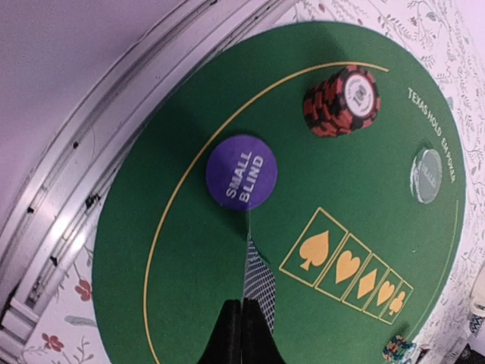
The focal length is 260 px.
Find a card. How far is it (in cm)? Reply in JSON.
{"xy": [323, 234], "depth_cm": 19.2}
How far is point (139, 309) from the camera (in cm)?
14.9
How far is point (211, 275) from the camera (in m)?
0.16
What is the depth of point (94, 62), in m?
0.16
